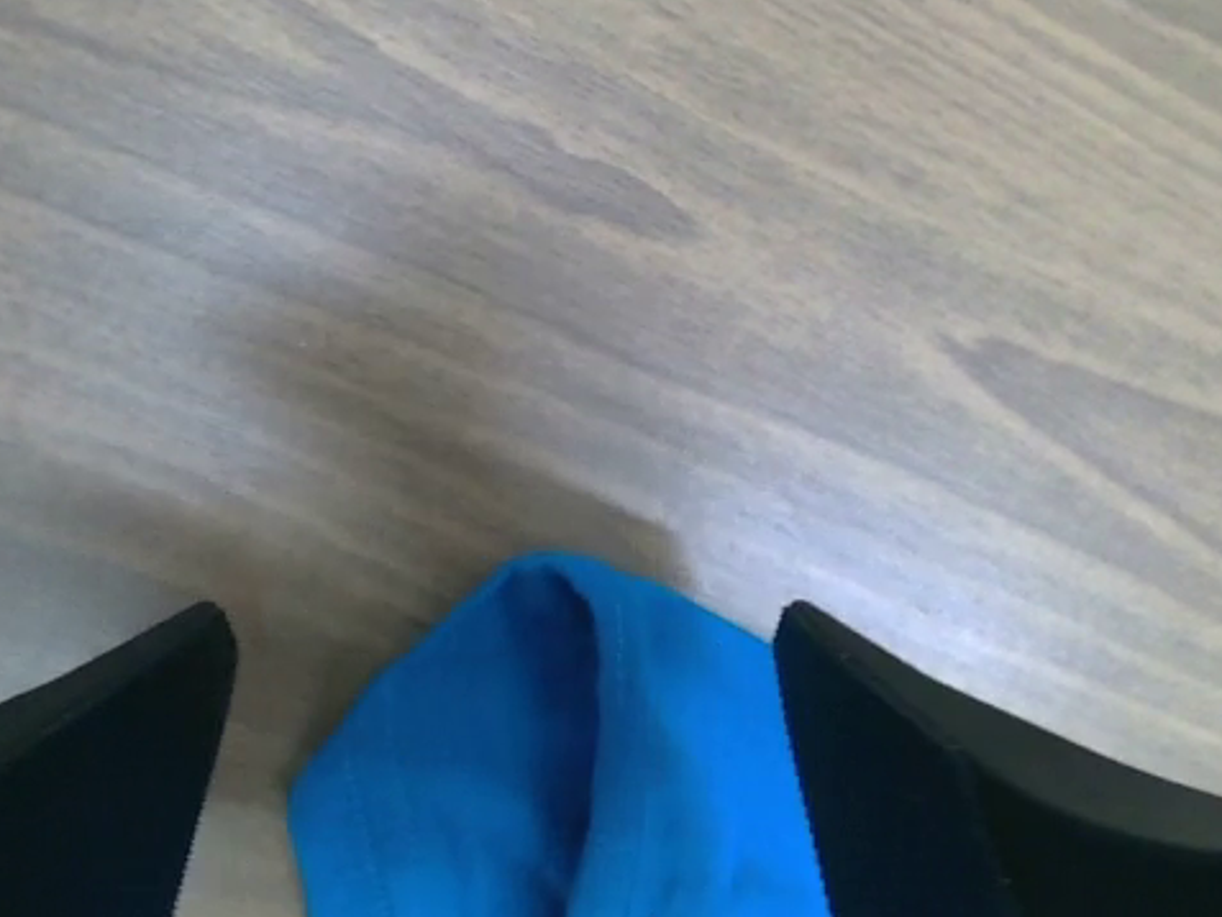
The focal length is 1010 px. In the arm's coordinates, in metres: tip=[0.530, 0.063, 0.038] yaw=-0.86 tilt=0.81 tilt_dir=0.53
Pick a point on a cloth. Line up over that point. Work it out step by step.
Cloth: pixel (570, 910)
Going straight down, the gripper lands at: (486, 592)
Gap right in the image ≈ 0.014 m
Gap up in the image ≈ -0.056 m
Image right, in the arm's axes = (cos(yaw), sin(yaw)) = (cos(-0.86), sin(-0.86)) = (0.652, -0.758)
Image up, in the arm's axes = (-sin(yaw), cos(yaw)) = (0.758, 0.652)
Move = gap right · image right + gap up · image up = 0.014 · (0.652, -0.758) + (-0.056) · (0.758, 0.652) = (-0.033, -0.047) m
Target = tip + move = (0.530, 0.063) + (-0.033, -0.047) = (0.497, 0.016) m
Length of the move = √((-0.033)² + (-0.047)²) = 0.057 m
Already lined up (within 0.02 m)? 0.057 ≥ 0.02, so no
